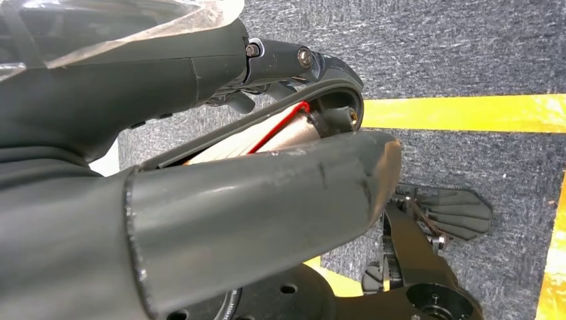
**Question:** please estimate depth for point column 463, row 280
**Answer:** Approximately 63.6 cm.

